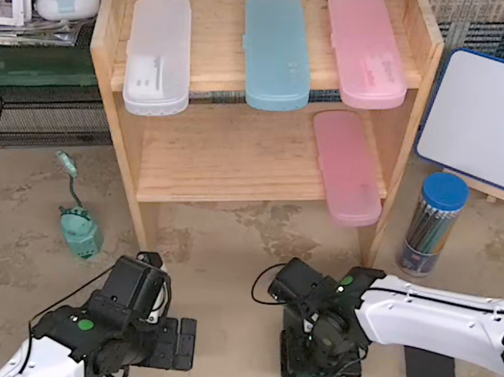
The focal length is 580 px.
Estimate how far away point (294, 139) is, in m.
0.932
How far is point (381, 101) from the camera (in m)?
0.665
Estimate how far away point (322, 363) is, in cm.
78.9
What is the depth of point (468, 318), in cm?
54.1
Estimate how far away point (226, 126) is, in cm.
95.9
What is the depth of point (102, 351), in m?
0.585
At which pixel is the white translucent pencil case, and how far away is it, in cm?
(159, 54), 70.2 cm
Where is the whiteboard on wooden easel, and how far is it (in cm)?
(472, 131), 96.7 cm
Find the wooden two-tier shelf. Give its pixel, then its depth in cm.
(248, 97), 66.2 cm
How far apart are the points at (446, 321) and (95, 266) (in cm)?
66.0
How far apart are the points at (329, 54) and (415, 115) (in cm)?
13.6
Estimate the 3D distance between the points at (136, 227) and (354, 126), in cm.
38.3
